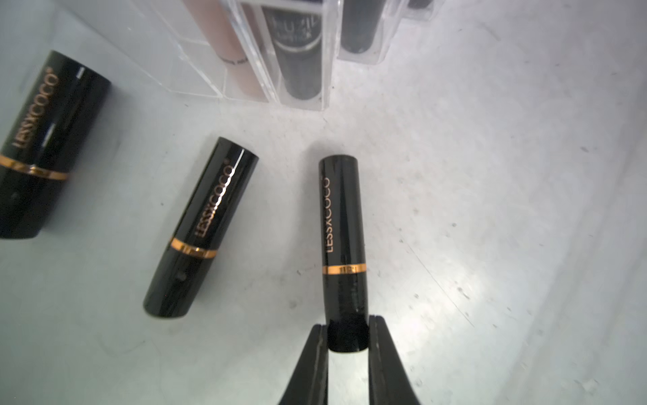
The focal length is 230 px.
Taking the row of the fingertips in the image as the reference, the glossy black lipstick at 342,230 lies above it.
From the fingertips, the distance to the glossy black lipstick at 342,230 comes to 40 millimeters.
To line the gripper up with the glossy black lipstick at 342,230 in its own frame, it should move 3 millimeters right and 35 millimeters up.
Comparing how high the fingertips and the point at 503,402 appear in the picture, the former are higher.
